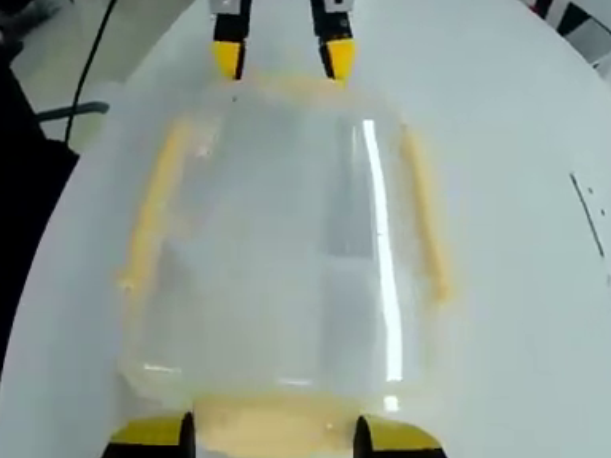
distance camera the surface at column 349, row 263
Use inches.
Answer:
approximately 8.9 in
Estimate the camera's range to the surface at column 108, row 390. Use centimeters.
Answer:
approximately 17.2 cm
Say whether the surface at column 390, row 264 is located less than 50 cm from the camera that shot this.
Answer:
yes
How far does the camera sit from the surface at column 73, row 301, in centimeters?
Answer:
approximately 20.2 cm
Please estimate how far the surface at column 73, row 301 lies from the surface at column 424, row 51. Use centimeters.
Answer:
approximately 55.3 cm
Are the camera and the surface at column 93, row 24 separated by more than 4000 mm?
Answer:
no
